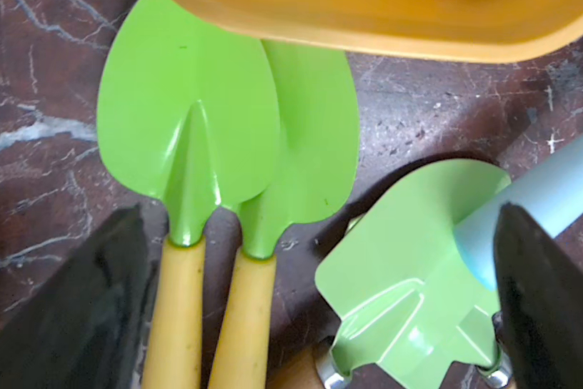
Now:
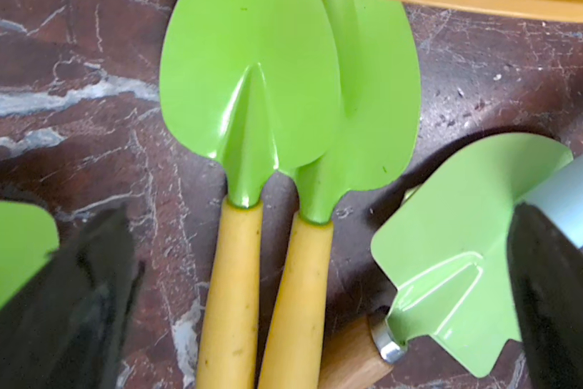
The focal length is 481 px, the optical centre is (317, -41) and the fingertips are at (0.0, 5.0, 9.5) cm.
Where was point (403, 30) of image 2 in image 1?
[341, 64]
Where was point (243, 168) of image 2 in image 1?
[185, 206]
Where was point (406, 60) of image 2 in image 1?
[344, 94]
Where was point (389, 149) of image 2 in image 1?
[330, 181]
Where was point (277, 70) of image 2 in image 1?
[216, 107]
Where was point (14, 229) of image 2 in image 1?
out of view
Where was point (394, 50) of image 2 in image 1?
[333, 83]
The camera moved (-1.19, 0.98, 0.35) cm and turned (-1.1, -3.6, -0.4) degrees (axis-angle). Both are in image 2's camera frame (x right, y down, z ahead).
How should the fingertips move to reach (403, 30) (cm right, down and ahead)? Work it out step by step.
Match in image 1: (341, 64)
Lens distortion: small
Corrected for the turn = (341, 64) rotated by (1.1, 3.6, 0.4) degrees = (371, 55)
Shift in x = 371 − 403 = -32 px
Pixels from centre = 371 − 317 = 54 px
Depth = (focal length × move right − pixels from centre × move ahead) / shift = (481 × (-1.19) − 54 × 0.35) / (-32) = (-572.39 − 18.9) / (-32) = -591.29 / (-32) = 18.5 cm
Right of the camera ≈ 3.3 cm
Down from the camera ≈ 2.5 cm
From the fingertips = (right, down, depth) − fingertips = (3.3, 2.5, 18.5) − (0.0, 5.0, 9.5) = (3.3, -2.5, 9.0) cm
Between the fingers? no
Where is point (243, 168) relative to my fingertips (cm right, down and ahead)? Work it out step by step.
Match in image 1: (185, 206)
Lens distortion: small
Corrected for the turn = (185, 206) rotated by (1.1, 3.6, 0.4) degrees = (216, 190)
Shift in x = 216 − 243 = -27 px
Pixels from centre = 216 − 317 = -101 px
Depth = (focal length × move right − pixels from centre × move ahead) / shift = (481 × (-1.19) − (-101) × 0.35) / (-27) = (-572.39 − (-35.35)) / (-27) = -537.04 / (-27) = 19.9 cm
Right of the camera ≈ -3.1 cm
Down from the camera ≈ 8.1 cm
From the fingertips = (right, down, depth) − fingertips = (-3.1, 8.1, 19.9) − (0.0, 5.0, 9.5) = (-3.1, 3.1, 10.4) cm
Between the fingers? no
